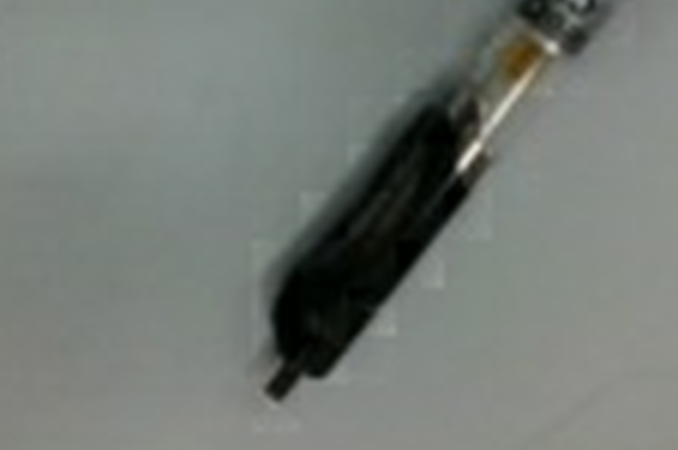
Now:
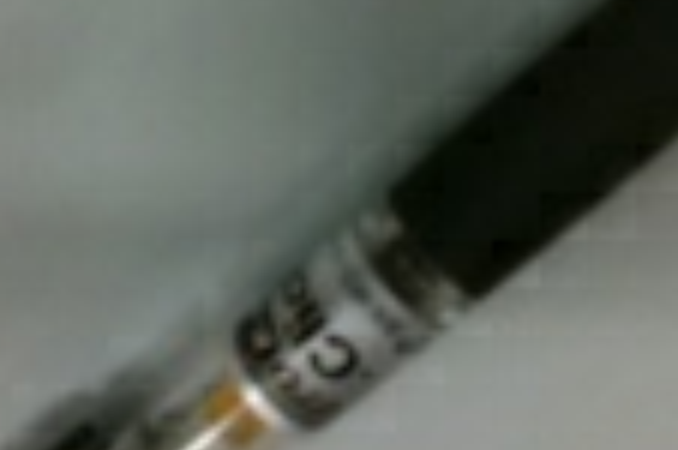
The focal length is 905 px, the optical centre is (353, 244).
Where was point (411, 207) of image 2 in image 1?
out of view
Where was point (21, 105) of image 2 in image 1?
out of view
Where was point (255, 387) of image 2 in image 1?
[539, 31]
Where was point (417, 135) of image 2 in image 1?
out of view
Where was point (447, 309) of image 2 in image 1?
out of view
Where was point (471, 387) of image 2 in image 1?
[643, 38]
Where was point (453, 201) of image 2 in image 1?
out of view
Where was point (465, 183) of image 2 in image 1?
out of view
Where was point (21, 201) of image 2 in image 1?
out of view
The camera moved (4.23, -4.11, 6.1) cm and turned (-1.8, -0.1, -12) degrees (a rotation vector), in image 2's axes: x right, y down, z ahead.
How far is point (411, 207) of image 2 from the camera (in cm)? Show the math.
Match in image 1: out of view, so can't triangulate
Depth by eye ≈ 7.0 cm
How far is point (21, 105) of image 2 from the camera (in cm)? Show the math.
Match in image 1: out of view, so can't triangulate
Depth by eye ≈ 7.5 cm
